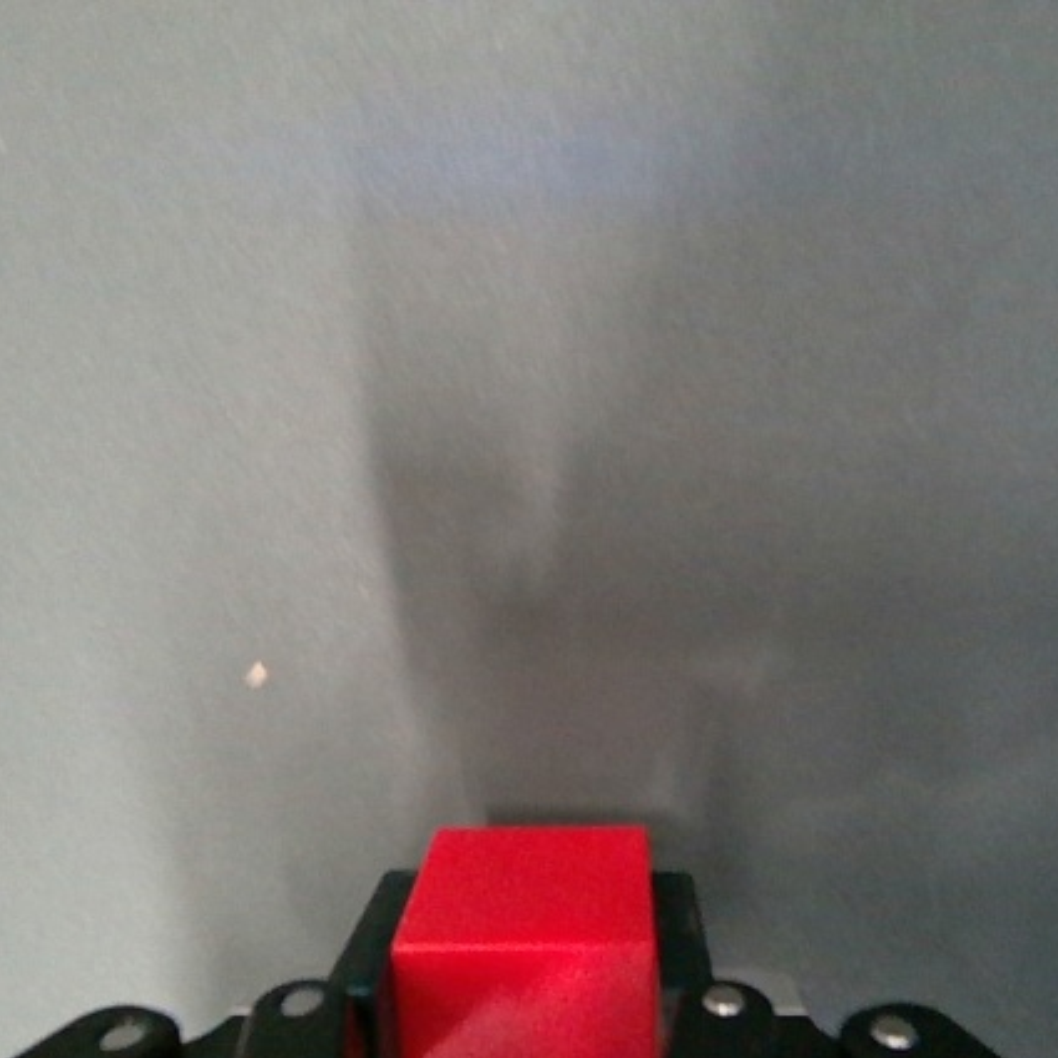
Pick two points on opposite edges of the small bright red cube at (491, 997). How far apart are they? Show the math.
Physical size ≈ 3.5 cm
Edge pixels: (392, 997), (658, 997)
Size in the image = 658 - 392 = 266 px
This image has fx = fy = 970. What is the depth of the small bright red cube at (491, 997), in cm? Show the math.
Distance = focal length × physical size / size in the image = 970 × 3.5 / 266 = 12.8 cm
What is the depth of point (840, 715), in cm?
16.1
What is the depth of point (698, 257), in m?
0.14
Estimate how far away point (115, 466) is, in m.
0.16
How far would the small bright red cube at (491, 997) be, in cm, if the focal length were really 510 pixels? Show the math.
Distance = focal length × physical size / size in the image = 510 × 3.5 / 266 = 6.7 cm
